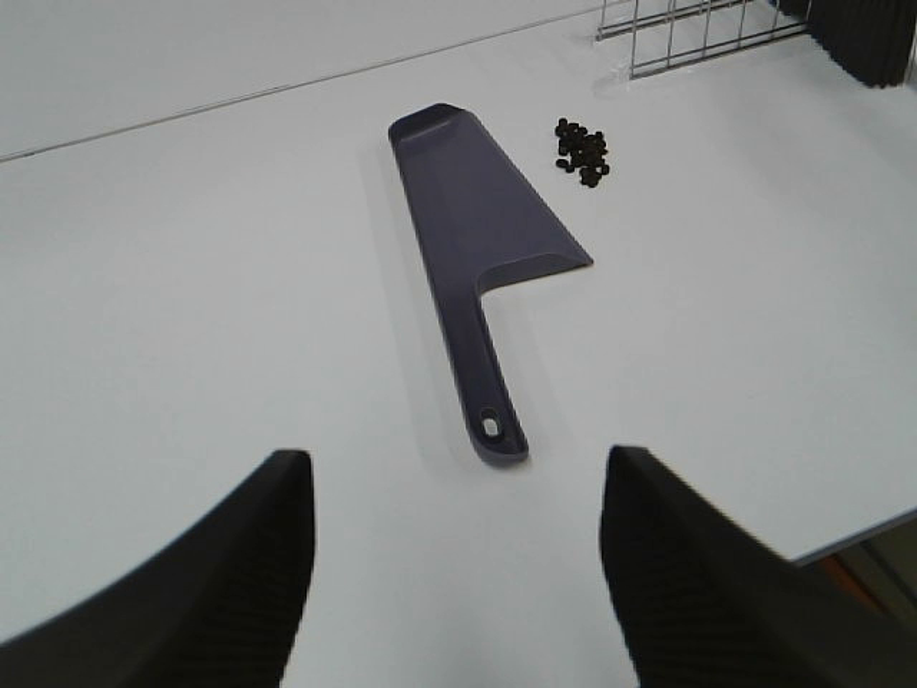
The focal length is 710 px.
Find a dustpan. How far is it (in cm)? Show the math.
Location: (473, 244)
Endpoints: (433, 296), (588, 254)
Size in pixels = sqrt((588 - 433)^2 + (296 - 254)^2) = 161 px
True size ≈ 11.6 cm
Depth = focal length * true size / size in pixels = 710 * 11.6 / 161 = 51.2 cm
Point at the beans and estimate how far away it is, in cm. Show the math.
Location: (583, 151)
Endpoints: (557, 153), (607, 151)
Size in pixels = sqrt((607 - 557)^2 + (153 - 151)^2) = 50 px
True size ≈ 4.1 cm
Depth = focal length * true size / size in pixels = 710 * 4.1 / 50 = 58.2 cm
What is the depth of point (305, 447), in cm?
42.8
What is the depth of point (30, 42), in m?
0.816
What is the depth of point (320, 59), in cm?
73.4
